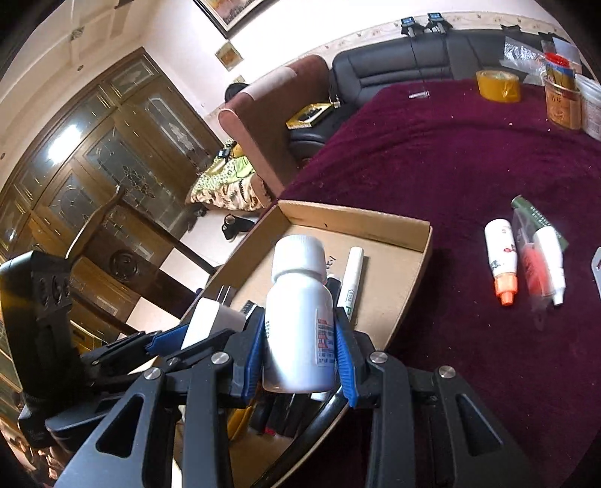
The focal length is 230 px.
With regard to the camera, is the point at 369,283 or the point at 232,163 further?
the point at 232,163

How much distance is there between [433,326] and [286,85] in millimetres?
1537

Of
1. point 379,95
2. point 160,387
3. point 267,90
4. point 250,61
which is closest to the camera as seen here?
point 160,387

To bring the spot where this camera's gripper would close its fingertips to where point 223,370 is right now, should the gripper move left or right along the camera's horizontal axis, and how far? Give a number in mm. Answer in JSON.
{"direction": "left", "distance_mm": 28}

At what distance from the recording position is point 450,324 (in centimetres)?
14.7

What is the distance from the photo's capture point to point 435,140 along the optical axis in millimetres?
282

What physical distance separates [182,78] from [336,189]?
3.286m

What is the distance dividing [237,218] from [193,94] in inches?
83.92

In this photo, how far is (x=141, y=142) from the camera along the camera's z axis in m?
2.196

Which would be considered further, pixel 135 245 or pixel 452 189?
pixel 135 245

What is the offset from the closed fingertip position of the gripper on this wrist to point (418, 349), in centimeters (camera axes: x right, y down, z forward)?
(9.1, 3.8, 2.1)

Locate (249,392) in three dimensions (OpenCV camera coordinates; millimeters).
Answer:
(-17, 48, 68)

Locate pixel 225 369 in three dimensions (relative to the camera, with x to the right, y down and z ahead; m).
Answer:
(-0.026, 0.042, 0.072)

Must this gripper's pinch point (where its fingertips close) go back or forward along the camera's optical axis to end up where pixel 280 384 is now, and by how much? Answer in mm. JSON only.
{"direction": "back", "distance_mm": 43}

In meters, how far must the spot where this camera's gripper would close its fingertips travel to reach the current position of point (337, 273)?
0.110

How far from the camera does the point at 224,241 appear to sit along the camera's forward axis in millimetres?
2021

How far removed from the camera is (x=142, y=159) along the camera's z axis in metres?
2.278

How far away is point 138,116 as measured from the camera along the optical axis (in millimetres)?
2047

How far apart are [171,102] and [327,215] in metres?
3.372

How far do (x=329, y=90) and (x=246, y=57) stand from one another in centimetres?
106.5

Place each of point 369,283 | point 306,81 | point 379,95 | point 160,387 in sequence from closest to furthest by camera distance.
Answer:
point 160,387
point 369,283
point 379,95
point 306,81

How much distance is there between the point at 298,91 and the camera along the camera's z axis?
4.161 feet

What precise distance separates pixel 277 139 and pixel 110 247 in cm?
109.7

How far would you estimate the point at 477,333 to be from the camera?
13.0cm

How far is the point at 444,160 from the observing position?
25.1 cm

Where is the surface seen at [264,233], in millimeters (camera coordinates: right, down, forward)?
(-46, -26, 303)

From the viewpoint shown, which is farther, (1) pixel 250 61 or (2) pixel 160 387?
(1) pixel 250 61
